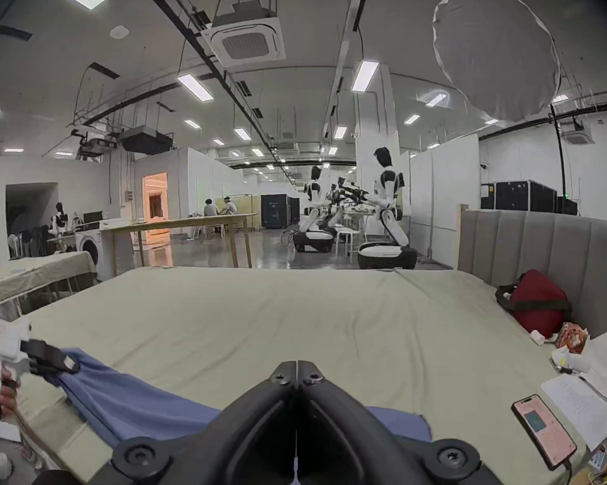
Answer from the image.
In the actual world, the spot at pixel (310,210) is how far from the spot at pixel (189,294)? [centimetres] ~333.2 centimetres
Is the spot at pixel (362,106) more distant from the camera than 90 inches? yes
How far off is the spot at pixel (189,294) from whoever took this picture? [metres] ~0.797 metres
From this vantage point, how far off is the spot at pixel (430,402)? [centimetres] ~27.7 centimetres
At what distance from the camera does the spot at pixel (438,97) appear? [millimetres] ~5970 millimetres
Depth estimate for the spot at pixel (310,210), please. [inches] ~157.0 inches
